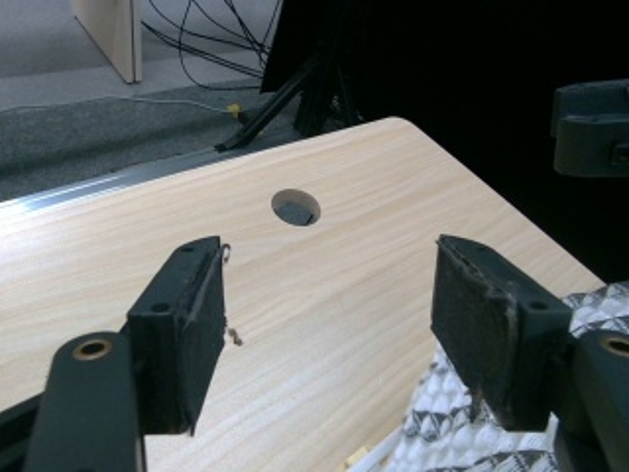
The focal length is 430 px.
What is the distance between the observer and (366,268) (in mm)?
387

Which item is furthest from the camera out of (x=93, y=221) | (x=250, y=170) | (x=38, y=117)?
(x=38, y=117)

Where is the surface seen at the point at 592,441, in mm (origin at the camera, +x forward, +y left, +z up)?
(63, -40, -30)

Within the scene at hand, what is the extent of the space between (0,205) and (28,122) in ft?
1.130

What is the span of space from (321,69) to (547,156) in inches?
28.09

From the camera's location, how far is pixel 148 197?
370 mm

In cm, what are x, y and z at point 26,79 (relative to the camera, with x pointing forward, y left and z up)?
(134.8, 94.3, 51.2)

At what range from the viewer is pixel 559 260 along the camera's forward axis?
18.42 inches

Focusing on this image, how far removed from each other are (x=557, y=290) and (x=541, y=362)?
1.370ft

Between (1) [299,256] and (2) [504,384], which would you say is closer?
(2) [504,384]

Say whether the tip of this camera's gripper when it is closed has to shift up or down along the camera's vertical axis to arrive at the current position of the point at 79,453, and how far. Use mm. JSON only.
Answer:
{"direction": "down", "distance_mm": 17}

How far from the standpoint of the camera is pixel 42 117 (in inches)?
49.51

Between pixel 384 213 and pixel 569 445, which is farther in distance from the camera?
pixel 384 213

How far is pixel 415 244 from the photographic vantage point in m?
0.425

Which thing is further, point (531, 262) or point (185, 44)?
point (185, 44)

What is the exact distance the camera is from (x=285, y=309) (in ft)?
1.097

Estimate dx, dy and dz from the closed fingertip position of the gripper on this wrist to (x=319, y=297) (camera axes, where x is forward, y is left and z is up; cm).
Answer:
(23.7, 0.1, -4.3)

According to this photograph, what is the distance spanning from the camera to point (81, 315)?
0.285 metres

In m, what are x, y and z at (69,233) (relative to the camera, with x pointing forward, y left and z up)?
(0.325, 0.192, 0.002)

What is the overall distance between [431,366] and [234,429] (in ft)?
0.501

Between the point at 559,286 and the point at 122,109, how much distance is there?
137.8cm

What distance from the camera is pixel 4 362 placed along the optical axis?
0.253 meters

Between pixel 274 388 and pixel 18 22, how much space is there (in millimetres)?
1892

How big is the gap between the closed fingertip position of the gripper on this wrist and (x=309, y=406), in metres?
0.207

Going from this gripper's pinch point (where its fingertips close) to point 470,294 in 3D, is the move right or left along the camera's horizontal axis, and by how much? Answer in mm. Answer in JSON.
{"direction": "right", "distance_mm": 26}

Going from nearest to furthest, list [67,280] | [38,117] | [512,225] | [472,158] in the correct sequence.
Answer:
[67,280]
[512,225]
[472,158]
[38,117]

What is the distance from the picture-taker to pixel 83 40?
62.54 inches
